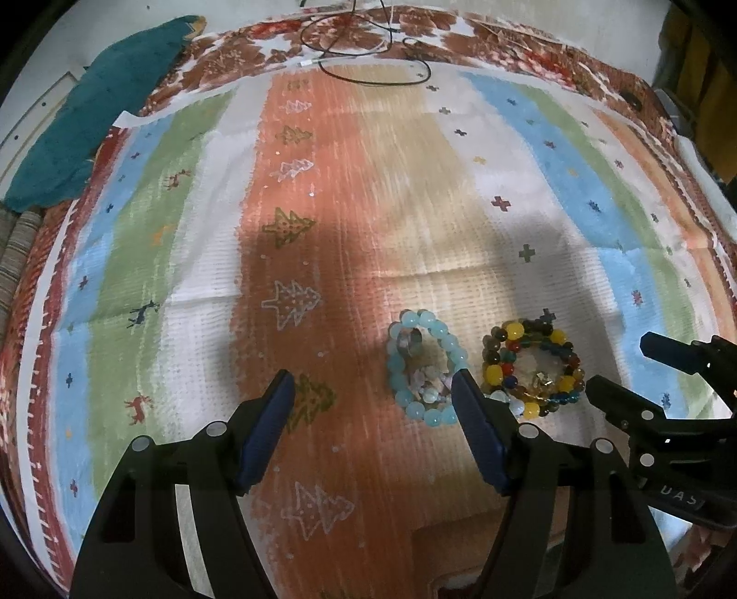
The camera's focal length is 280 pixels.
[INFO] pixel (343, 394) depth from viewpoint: 16.6 cm
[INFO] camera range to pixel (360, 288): 19.5 cm
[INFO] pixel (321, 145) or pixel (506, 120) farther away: pixel (506, 120)
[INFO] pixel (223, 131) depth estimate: 26.8 cm
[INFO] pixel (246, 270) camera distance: 19.5 cm
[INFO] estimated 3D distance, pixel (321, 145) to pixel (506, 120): 25.6 cm
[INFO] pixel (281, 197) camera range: 22.4 cm
